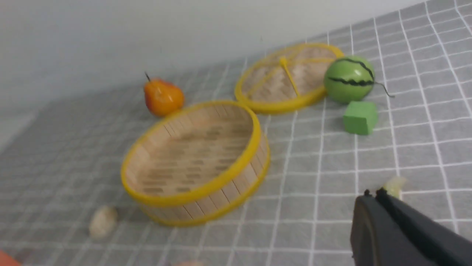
Suppose something hits the yellow-green dumpling located at column 395, row 184 on the side next to the steamer located at column 236, row 188. Does the yellow-green dumpling located at column 395, row 184 move right or left in the image?
(1) right
(2) left
Answer: (1) right
Does moving the yellow-green dumpling located at column 395, row 184 a short way to the left in the image take it farther from the steamer located at column 236, row 188?
(1) yes
(2) no
Answer: (2) no
